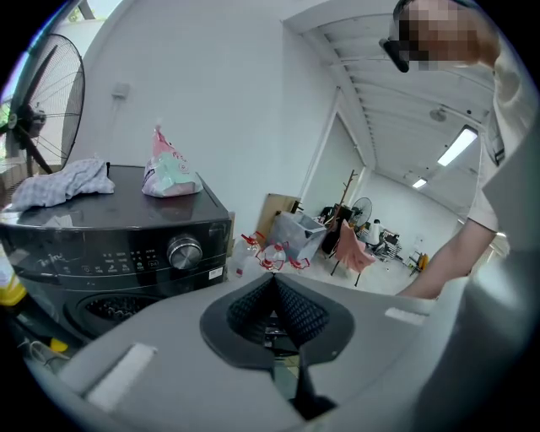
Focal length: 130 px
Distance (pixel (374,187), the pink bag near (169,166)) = 18.2ft.
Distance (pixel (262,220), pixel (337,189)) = 8.2ft.
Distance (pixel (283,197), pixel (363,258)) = 4.9ft.
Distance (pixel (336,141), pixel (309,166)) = 3.5ft.
